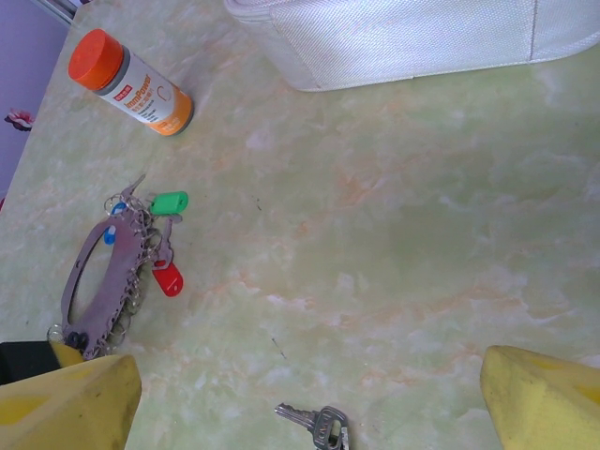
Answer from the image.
- In a smallest-to-largest lineup, would putting the red tag @ column 170, row 278 before the bottle @ column 103, row 65 be a mistake?
- No
- If this photo were placed immediately to the right of another photo, would the red tag @ column 170, row 278 be closer to the join than to this photo's outer edge?
- Yes
